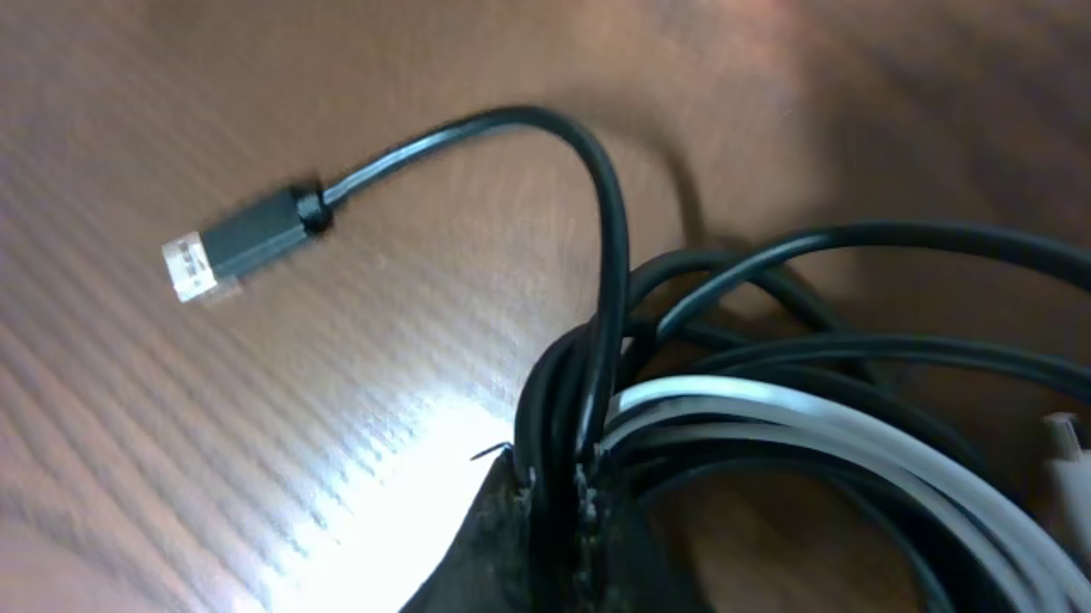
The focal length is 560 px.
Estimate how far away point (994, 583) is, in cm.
9.4
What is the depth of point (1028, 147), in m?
0.113
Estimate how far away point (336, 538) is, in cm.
13.1
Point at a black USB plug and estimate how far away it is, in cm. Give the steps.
Pixel: (217, 254)
Edge pixels: (235, 213), (260, 265)
Size in the image = √((260 - 235)² + (265 - 213)²) = 58 px
True size ≈ 1.5 cm
Depth = focal length × true size / size in the image = 560 × 1.5 / 58 = 14.5 cm
